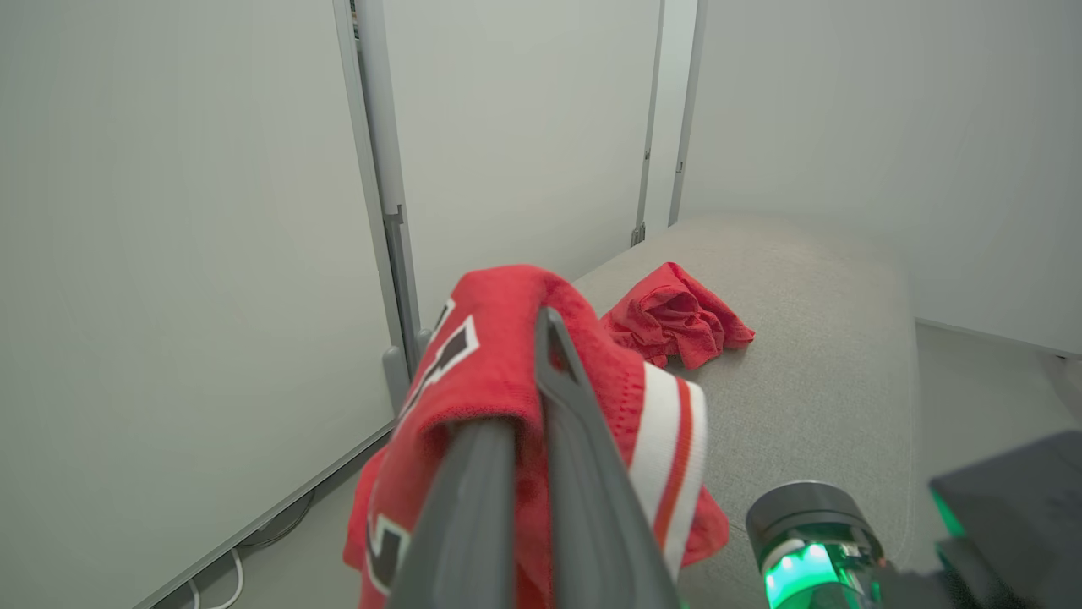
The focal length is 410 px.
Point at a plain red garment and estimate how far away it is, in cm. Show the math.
Pixel: (670, 320)
Edge pixels: (633, 287), (709, 359)
Size in pixels = √((709 − 633)² + (359 − 287)²) = 105 px
True size ≈ 12.1 cm
Depth = focal length × true size ÷ size in pixels = 410 × 12.1 ÷ 105 = 47.2 cm
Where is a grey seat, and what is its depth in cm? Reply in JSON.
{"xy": [813, 396], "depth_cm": 46.5}
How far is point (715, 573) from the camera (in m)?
0.355
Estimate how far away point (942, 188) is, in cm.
106.1
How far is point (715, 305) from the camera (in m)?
0.496
